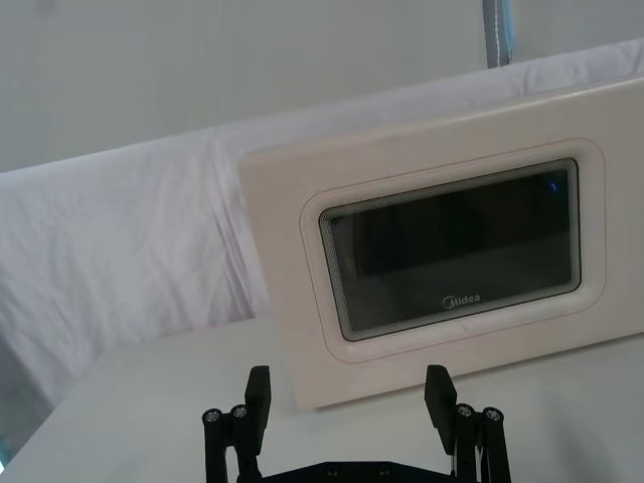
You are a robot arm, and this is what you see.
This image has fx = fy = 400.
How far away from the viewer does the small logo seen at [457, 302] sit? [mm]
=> 366 millimeters.
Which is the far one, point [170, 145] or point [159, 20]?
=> I'd go with point [159, 20].
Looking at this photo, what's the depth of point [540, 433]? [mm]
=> Around 315 millimeters.
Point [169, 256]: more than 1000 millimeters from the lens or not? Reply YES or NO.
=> NO
